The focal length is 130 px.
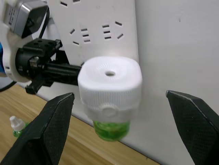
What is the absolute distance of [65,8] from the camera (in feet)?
0.429

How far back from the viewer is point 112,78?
0.115m

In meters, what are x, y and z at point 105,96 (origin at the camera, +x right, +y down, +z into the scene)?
(-0.004, 0.012, 0.105)

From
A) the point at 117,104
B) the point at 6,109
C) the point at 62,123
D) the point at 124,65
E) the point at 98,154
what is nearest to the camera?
the point at 62,123

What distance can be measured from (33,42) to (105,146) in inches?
11.27

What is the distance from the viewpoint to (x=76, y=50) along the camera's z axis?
160 millimetres

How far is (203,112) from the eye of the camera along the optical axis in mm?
66

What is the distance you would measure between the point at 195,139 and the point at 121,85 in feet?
0.189

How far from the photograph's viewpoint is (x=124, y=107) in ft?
0.364

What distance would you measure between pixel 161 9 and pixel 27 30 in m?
0.159

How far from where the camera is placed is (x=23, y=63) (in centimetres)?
16.3

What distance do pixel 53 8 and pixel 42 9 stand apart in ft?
0.125

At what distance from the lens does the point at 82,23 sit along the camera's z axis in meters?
0.139

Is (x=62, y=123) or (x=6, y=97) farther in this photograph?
(x=6, y=97)

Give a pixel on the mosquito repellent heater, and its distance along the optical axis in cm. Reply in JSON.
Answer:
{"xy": [110, 87], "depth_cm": 10.3}

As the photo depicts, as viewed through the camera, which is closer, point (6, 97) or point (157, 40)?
point (157, 40)

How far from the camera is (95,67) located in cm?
13.2

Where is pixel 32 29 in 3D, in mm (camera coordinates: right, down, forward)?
(-95, -64, 165)
